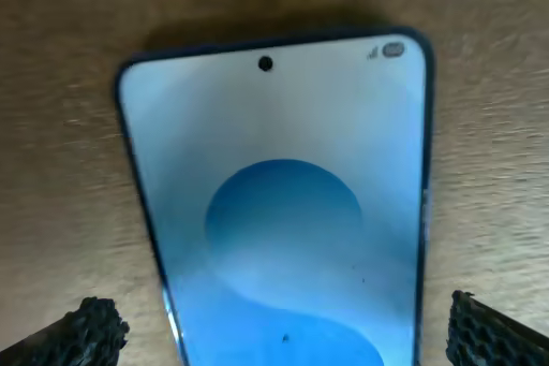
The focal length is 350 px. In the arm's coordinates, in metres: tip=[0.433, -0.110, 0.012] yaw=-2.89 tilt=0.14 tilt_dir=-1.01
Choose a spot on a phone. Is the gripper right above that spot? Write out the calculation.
Phone: pixel (280, 215)
Spot straight below the gripper: (285, 299)
Offset right in the picture ≈ -0.001 m
Offset up in the picture ≈ 0.027 m
Picture right, in the arm's axes = (cos(yaw), sin(yaw)) = (cos(-2.89), sin(-2.89)) = (-0.969, -0.249)
Picture up, in the arm's axes = (-sin(yaw), cos(yaw)) = (0.249, -0.969)
Move = offset right × picture right + offset up × picture up = -0.001 × (-0.969, -0.249) + 0.027 × (0.249, -0.969) = (0.008, -0.026) m
Goal = tip + move = (0.433, -0.110) + (0.008, -0.026) = (0.441, -0.136) m
Length of the move = √(0.008² + (-0.026)²) = 0.027 m
Lined up (within 0.02 m)? 0.027 ≥ 0.02, so no
